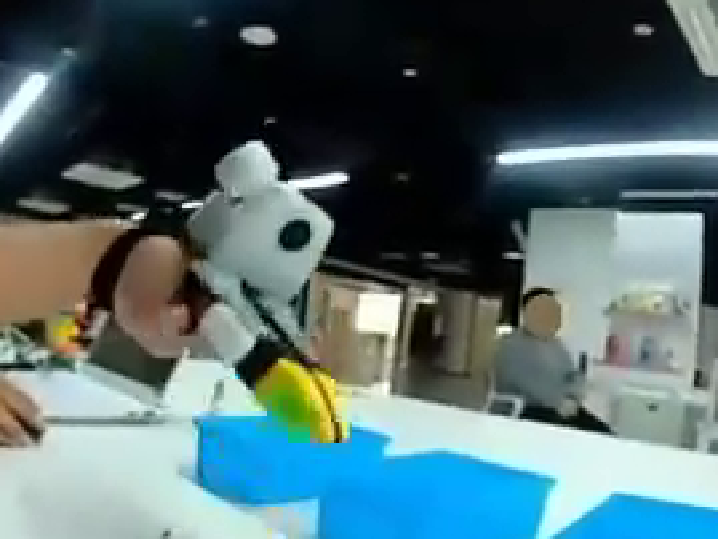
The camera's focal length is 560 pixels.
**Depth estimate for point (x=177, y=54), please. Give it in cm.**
354.2 centimeters.

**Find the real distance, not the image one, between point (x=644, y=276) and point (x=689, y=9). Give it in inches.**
89.8 inches.

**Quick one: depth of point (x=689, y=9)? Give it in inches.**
77.2 inches.

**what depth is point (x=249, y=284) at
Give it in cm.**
34.5 centimeters.

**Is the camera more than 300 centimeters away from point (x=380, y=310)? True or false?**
True.

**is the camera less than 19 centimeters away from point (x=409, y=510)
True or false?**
False.

